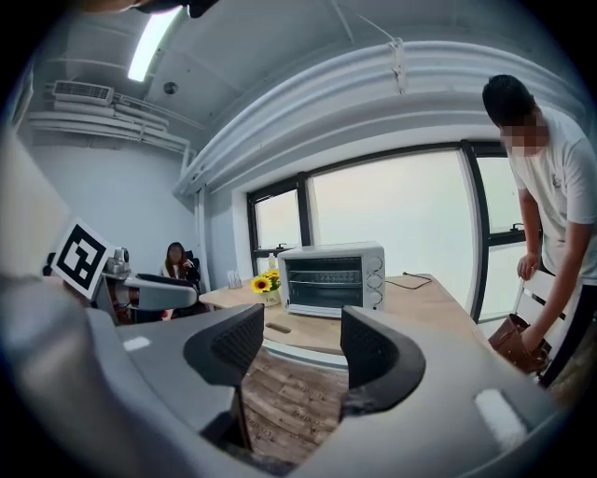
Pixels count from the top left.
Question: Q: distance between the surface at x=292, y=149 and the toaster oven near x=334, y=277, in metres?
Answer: 1.25 meters

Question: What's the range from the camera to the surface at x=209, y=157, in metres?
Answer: 1.20 meters

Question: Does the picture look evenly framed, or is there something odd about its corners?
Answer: Dark, rounded fisheye corners

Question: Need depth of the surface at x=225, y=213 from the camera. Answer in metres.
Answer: 1.84 meters

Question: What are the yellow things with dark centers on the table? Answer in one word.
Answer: Sunflowers

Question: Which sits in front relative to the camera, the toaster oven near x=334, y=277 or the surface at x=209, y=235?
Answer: the toaster oven near x=334, y=277

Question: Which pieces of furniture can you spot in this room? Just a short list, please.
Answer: A table and chairs

